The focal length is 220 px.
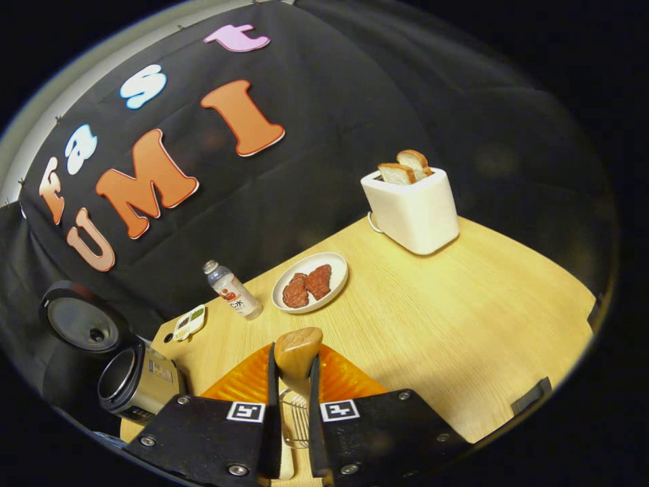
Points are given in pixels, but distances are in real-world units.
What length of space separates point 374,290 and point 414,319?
0.118m

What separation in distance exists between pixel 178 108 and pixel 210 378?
88.5cm

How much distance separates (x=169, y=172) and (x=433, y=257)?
2.555 feet

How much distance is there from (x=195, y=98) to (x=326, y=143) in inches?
18.60

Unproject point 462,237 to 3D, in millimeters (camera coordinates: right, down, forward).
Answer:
(303, -16, 403)

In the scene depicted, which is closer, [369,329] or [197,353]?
[369,329]

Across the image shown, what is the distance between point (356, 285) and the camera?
45.1cm

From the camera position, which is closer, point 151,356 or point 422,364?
point 422,364

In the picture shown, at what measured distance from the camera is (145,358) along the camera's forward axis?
268mm

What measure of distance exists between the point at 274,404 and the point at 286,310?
39.0 centimetres

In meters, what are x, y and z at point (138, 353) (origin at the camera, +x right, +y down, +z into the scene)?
(-0.379, 0.268, 0.272)

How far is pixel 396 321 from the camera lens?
1.059ft

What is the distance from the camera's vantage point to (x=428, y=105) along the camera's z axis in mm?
532

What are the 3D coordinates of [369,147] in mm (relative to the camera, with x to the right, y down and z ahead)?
(161, -360, 655)

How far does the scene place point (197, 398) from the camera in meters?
0.055

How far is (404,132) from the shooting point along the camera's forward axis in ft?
2.122

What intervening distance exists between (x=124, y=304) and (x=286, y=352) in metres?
1.227

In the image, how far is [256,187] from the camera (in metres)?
0.638

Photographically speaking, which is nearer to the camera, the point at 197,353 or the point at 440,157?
the point at 197,353

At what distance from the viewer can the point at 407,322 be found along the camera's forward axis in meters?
0.309

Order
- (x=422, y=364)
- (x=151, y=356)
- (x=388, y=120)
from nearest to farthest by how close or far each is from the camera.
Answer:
1. (x=422, y=364)
2. (x=151, y=356)
3. (x=388, y=120)

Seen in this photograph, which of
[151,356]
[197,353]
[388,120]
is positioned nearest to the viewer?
[151,356]

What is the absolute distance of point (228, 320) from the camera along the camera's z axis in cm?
54.2
